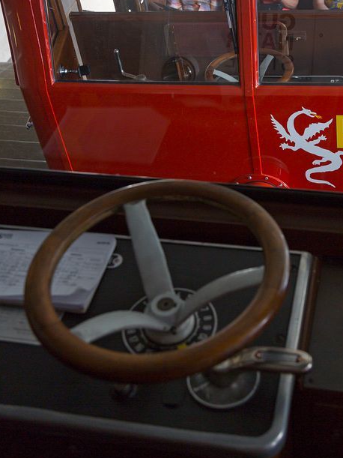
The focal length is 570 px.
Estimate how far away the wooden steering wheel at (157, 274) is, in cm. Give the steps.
Edge pixels: (24, 284), (288, 284)
True span ≈ 35.1 cm
Apparent span = 288 - 24 = 264 px
Depth = focal length * true span / apparent span = 570 * 35.1 / 264 = 75.8 cm
